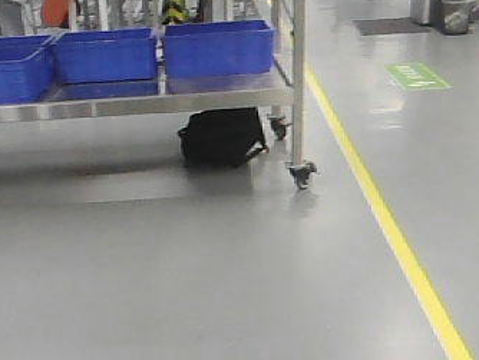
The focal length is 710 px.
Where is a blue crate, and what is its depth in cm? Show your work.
Location: (234, 48)
Edge pixels: (164, 52), (273, 45)
Apparent span = √((273 - 164)² + (52 - 45)²) = 109 px
True span ≈ 43.1 cm
Depth = focal length · true span / apparent span = 710 · 43.1 / 109 = 280.7 cm
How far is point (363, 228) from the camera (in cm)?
233.1
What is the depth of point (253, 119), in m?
2.943
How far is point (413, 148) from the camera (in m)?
3.037
